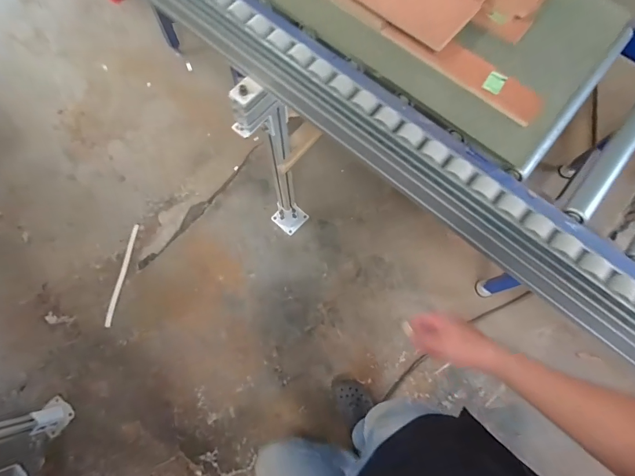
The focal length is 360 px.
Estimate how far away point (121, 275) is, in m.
1.38
